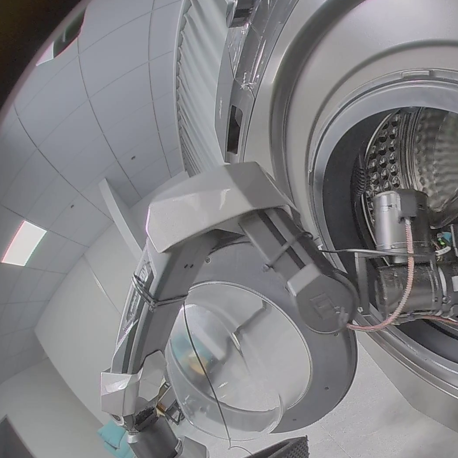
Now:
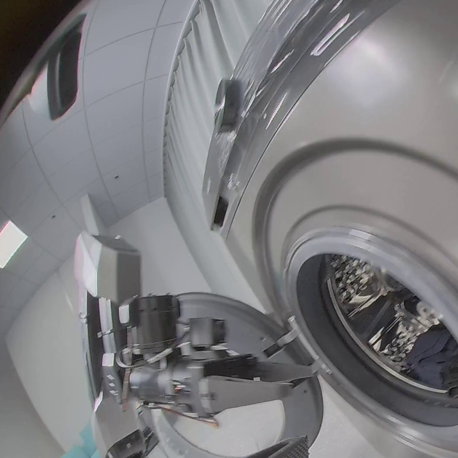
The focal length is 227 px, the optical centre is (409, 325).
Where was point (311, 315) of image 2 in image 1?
[341, 234]
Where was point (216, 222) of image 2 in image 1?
[230, 149]
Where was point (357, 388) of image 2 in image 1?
[397, 329]
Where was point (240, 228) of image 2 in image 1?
[257, 140]
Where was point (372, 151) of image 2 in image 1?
out of view
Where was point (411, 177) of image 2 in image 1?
out of view
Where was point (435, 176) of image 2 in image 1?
out of view
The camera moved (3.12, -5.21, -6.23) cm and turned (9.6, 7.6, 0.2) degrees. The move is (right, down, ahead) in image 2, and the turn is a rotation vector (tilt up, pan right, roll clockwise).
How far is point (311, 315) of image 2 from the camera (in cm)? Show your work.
Match in image 1: (341, 234)
Lens distortion: too large to triangulate
Estimated depth ~ 35.4 cm
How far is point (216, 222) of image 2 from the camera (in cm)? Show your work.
Match in image 1: (230, 149)
Lens distortion: too large to triangulate
Estimated depth ~ 30.3 cm
